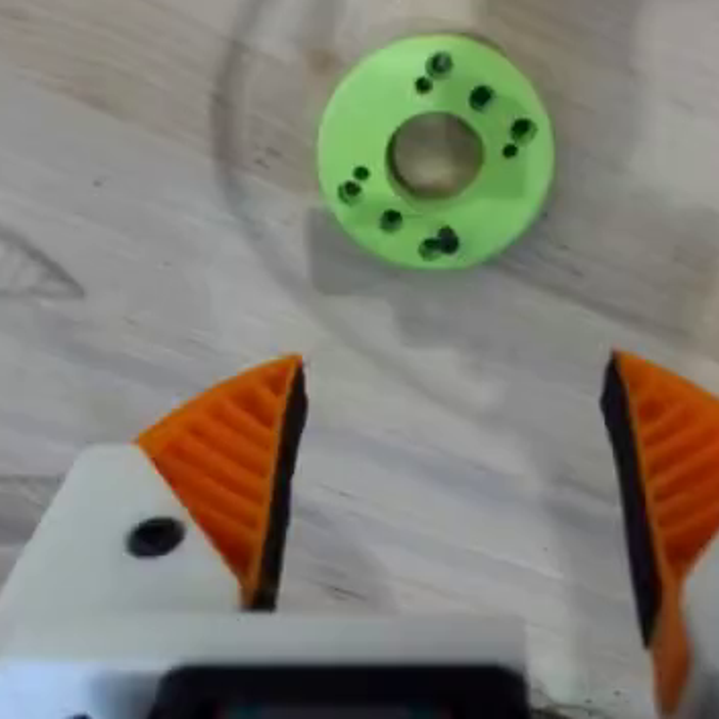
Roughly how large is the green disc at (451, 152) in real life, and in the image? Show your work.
True size ≈ 8.7 cm
Edge pixels: (319, 152), (554, 152)
Size in pixels = 554 - 319 = 235 px
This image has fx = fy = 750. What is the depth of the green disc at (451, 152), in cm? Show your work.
Depth = focal length · true size / size in pixels = 750 · 8.7 / 235 = 27.8 cm
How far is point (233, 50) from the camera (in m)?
0.28
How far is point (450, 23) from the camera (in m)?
0.28
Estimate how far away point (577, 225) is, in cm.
31.2
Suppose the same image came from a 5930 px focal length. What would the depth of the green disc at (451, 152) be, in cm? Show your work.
Depth = focal length · true size / size in pixels = 5930 · 8.7 / 235 = 219.5 cm
